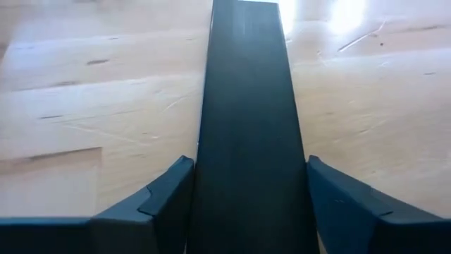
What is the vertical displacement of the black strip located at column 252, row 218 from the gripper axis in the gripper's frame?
6 millimeters down.

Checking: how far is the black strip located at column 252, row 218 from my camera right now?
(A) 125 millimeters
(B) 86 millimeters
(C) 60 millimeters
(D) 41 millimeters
(B) 86 millimeters

